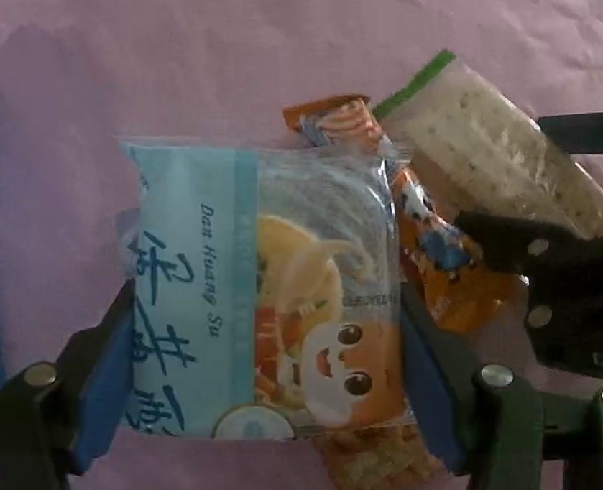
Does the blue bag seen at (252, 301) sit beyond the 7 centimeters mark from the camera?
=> Yes
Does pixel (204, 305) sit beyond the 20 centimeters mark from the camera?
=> No
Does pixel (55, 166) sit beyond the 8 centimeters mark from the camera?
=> Yes
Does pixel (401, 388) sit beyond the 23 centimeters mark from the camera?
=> No
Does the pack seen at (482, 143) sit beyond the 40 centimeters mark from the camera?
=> No
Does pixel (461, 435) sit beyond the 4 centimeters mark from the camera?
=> Yes
